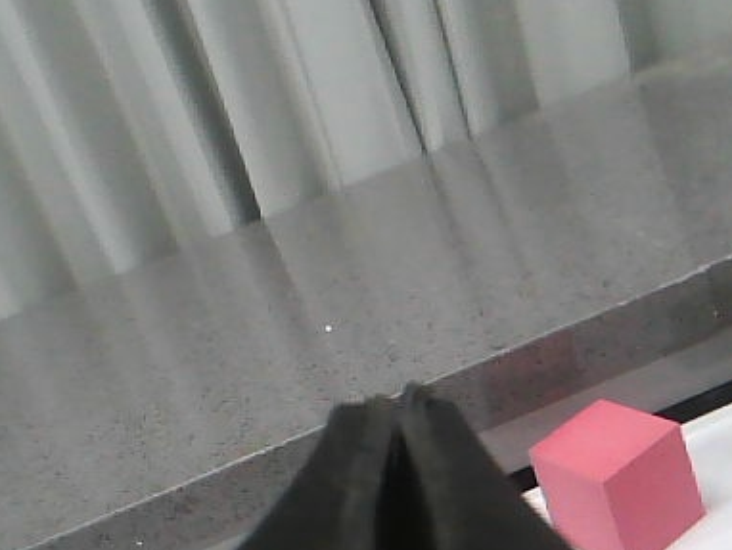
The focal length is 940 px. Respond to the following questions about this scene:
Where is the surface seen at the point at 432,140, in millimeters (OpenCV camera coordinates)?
(85, -172, 1193)

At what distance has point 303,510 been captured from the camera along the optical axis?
0.294 feet

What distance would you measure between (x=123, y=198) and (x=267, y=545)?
1.132 m

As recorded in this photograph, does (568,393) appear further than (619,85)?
No

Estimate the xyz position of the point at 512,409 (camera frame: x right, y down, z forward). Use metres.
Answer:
(0.092, 0.084, 0.592)

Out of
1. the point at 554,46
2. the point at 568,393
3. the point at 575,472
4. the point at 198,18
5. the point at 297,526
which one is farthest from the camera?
the point at 554,46

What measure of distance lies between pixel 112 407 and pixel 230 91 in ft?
1.685

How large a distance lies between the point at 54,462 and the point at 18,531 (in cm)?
8.8

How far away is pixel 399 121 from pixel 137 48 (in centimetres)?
32.9

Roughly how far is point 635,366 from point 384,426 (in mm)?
513

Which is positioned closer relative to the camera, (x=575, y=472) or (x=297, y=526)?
(x=297, y=526)

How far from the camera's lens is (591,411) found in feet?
1.805

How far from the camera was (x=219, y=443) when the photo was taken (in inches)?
23.80

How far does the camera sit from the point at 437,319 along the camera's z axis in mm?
665

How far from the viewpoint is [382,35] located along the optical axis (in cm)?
115.7

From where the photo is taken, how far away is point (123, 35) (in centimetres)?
112.4

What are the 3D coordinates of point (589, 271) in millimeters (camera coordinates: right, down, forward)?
(154, -3, 643)

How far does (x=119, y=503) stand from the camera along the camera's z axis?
1.893 ft

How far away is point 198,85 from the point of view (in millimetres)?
1151

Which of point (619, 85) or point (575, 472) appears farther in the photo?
point (619, 85)

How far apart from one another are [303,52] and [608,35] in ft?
1.278

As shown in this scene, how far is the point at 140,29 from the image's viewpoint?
3.642 ft

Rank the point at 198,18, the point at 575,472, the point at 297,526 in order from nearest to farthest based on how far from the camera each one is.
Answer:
the point at 297,526, the point at 575,472, the point at 198,18
